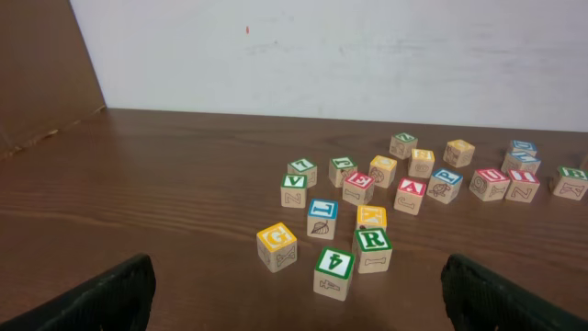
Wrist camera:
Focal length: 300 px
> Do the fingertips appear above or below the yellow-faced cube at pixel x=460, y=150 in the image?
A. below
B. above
A.
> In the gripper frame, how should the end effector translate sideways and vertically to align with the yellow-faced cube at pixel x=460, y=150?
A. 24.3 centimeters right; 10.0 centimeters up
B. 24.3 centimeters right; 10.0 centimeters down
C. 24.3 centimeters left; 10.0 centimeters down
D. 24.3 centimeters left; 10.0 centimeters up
B.
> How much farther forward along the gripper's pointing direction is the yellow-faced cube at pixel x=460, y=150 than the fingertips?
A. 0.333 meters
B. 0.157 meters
A.
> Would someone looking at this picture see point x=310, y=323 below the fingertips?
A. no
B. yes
B.
